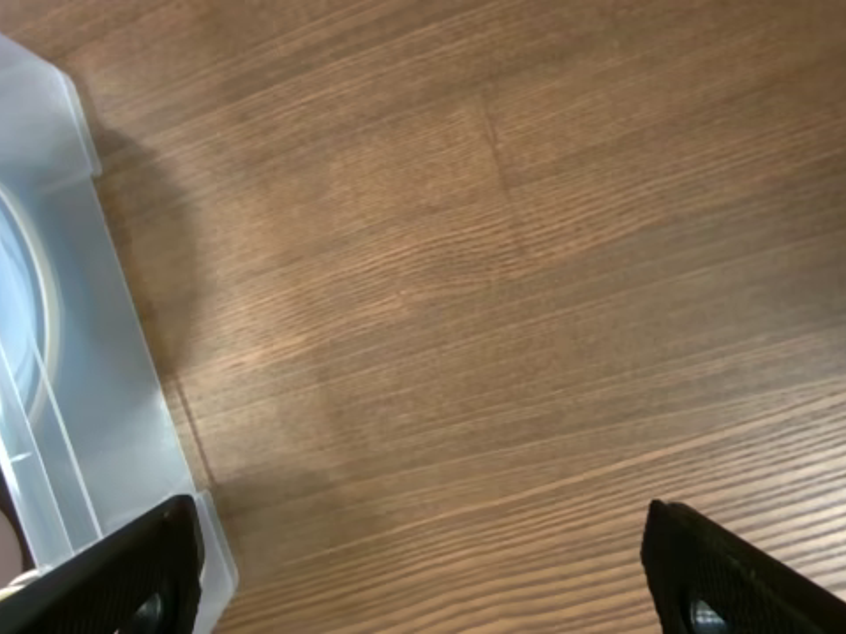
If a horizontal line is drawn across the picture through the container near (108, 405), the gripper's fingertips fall below it.
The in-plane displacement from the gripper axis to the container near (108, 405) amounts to 174 millimetres left and 96 millimetres down.
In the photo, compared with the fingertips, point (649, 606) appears lower.
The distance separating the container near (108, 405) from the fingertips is 267 millimetres.
